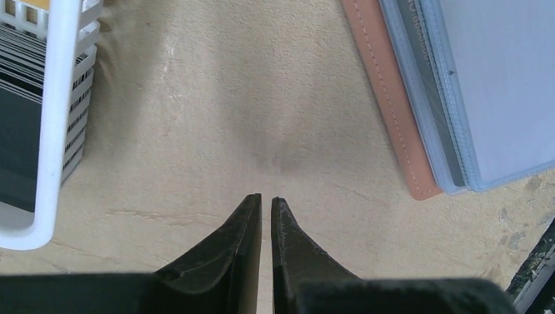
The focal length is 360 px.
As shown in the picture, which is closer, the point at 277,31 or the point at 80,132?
the point at 277,31

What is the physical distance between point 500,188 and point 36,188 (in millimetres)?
194

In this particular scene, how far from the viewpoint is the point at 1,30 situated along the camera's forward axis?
0.127 metres

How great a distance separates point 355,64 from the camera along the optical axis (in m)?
0.133

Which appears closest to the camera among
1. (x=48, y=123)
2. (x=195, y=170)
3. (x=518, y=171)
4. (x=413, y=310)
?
(x=413, y=310)

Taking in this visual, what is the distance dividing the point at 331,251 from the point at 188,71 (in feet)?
0.382

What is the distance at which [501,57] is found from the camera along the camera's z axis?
0.386ft

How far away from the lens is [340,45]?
12.9cm

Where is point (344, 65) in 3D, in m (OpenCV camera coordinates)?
(0.025, -0.035, 0.133)

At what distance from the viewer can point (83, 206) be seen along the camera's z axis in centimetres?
18.7

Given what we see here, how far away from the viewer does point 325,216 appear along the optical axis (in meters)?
0.177

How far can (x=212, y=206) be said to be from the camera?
0.589ft

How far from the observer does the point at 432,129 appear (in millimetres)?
139

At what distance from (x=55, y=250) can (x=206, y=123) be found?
0.132 m

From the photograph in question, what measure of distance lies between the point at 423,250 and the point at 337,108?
0.094 m

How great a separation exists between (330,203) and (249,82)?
0.232ft

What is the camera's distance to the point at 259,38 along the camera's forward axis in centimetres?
13.0

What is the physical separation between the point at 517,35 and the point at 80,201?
0.667 feet

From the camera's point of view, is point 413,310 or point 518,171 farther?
point 518,171

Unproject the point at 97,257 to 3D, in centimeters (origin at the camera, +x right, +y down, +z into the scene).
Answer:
(-10.4, 5.8, 21.0)

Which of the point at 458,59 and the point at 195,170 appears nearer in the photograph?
the point at 458,59

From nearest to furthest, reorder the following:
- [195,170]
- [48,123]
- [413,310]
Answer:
[413,310] → [48,123] → [195,170]

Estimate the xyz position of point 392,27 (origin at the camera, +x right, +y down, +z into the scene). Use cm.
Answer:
(3.9, -4.4, 11.9)
